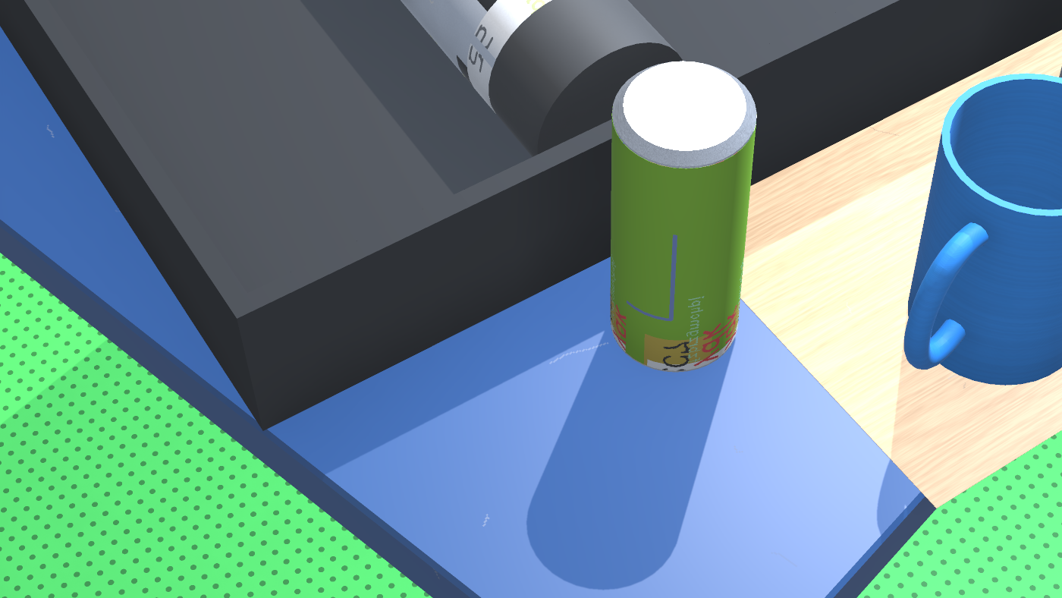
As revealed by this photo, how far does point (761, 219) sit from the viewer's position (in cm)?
87.6

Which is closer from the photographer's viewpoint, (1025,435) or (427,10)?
(1025,435)

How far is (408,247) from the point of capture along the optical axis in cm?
78.3

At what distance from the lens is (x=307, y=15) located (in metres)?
0.96

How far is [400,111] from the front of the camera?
36.12 inches

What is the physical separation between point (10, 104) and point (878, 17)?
0.40 meters

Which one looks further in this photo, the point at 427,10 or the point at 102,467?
the point at 102,467

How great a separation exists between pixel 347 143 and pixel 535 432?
178 mm

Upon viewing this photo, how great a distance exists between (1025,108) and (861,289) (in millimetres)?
108

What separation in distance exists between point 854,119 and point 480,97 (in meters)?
0.17

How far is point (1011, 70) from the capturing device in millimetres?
927

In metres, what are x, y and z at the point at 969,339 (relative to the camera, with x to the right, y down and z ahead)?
(0.175, 0.016, 0.802)

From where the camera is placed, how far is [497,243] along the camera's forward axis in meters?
0.81

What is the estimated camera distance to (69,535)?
1.69m

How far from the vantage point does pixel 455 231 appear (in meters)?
0.79

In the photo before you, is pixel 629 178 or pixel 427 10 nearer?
pixel 629 178

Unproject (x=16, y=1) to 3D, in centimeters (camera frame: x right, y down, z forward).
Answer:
(-22.7, -13.1, 88.6)
